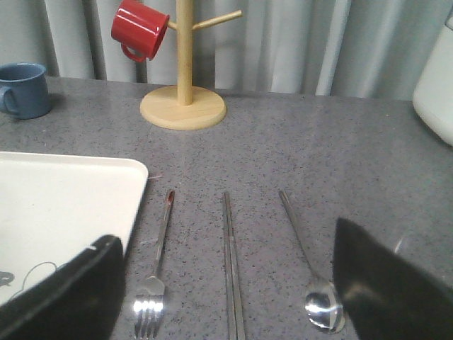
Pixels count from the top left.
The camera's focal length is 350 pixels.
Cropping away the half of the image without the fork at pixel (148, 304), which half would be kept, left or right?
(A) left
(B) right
(A)
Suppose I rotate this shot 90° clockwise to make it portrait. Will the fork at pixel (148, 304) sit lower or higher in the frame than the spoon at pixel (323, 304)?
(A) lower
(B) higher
(B)
